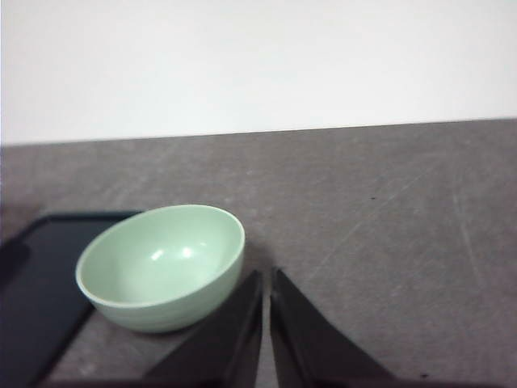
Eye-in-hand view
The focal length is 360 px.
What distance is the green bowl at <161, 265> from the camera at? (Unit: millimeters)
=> ~366 millimeters
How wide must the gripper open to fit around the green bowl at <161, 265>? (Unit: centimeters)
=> ~12.2 centimeters
